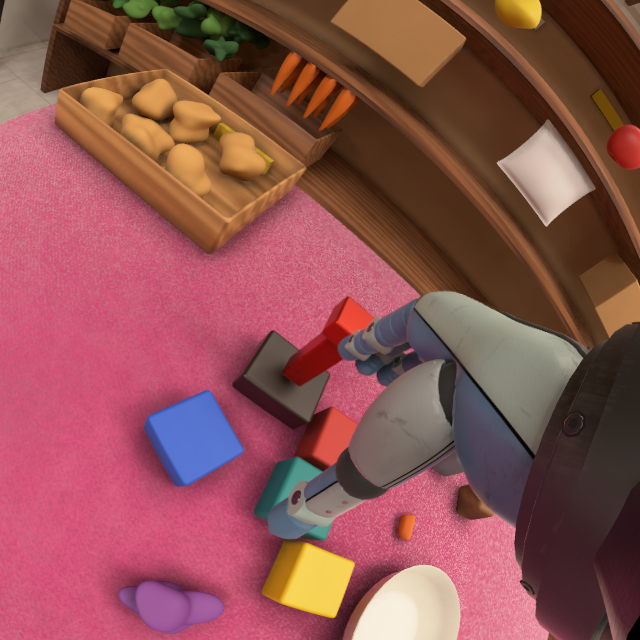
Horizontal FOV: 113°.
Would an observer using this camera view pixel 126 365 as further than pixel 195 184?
No

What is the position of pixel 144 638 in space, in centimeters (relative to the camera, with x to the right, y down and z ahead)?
(-20.5, 37.2, 20.4)

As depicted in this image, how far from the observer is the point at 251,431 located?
1.437 feet

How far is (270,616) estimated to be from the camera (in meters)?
0.300

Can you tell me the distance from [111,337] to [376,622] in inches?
23.67

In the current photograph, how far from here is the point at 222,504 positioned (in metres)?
0.360

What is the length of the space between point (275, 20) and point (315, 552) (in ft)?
5.849

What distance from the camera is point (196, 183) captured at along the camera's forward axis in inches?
19.76

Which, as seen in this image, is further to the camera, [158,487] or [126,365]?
[126,365]

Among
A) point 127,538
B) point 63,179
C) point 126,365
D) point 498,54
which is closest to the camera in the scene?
point 127,538

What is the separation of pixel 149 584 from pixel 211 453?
0.568ft

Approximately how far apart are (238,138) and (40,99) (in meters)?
2.150

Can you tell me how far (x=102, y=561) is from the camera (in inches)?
9.27

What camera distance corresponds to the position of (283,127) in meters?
1.089

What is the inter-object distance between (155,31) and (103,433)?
187.5 cm

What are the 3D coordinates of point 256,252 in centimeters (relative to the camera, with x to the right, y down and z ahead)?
(-12.5, -13.3, 61.9)

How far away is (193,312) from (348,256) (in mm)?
444

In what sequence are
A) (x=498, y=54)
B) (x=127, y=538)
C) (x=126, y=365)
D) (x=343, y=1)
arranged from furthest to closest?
1. (x=343, y=1)
2. (x=498, y=54)
3. (x=126, y=365)
4. (x=127, y=538)

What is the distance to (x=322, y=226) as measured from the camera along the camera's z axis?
31.48 inches

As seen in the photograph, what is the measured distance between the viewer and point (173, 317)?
0.452 m

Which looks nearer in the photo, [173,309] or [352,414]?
[173,309]

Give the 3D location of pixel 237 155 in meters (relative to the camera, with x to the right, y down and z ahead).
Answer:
(-0.177, -0.354, 0.620)

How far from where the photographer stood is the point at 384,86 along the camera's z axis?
4.352 feet
